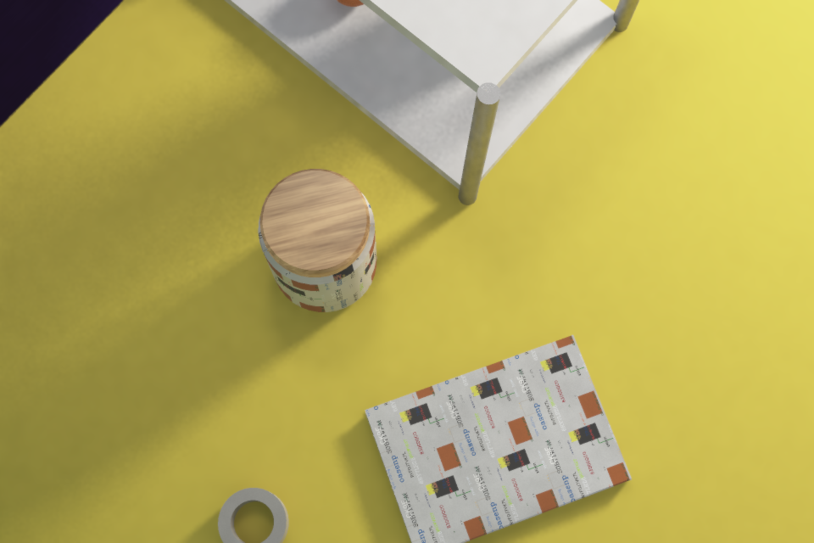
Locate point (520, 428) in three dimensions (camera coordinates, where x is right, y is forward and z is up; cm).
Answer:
(8.6, 84.0, -11.9)

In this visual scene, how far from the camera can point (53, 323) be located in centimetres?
86.9

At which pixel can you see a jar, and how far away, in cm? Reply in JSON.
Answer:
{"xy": [319, 239], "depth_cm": 76.6}

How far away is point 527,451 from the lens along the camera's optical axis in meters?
0.836

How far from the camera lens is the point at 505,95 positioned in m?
0.908

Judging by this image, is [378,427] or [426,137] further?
[426,137]

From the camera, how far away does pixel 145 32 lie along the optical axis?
3.054 feet

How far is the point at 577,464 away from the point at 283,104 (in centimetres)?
37.3

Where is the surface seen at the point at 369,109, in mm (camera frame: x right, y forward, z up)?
(-31, 903, 132)

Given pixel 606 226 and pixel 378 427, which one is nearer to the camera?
pixel 378 427

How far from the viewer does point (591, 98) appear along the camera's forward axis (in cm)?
92.1

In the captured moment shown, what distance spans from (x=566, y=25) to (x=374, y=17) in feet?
0.525

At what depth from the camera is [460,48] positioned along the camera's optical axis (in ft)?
2.311

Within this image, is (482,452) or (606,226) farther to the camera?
(606,226)

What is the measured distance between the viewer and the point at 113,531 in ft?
2.726

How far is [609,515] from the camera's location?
83.8cm

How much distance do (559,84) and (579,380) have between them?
244mm

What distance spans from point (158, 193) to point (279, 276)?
0.161 m
